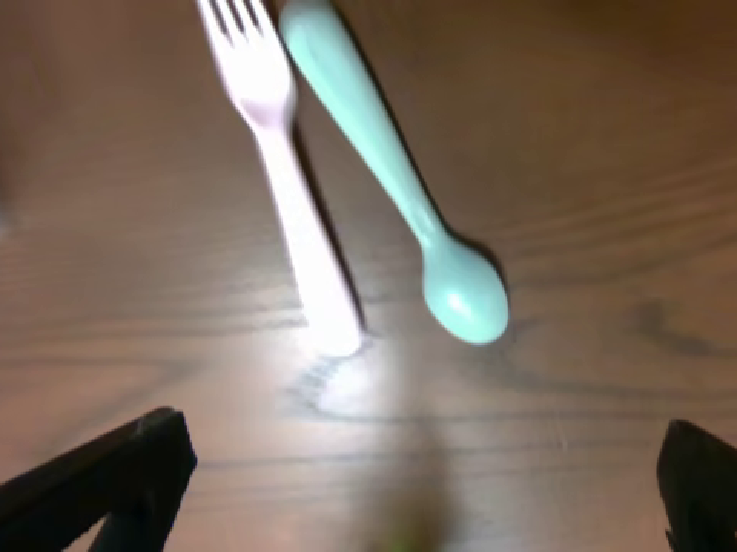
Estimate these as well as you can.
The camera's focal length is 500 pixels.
Question: If you trim the photo inward from its left edge, which gets cut off first, the white fork at [246, 46] or the pale green spoon at [461, 281]?
Answer: the white fork

Question: For someone facing the camera, would it be right to tell them the white fork at [246, 46] is on their left compared to the pale green spoon at [461, 281]?
Answer: no

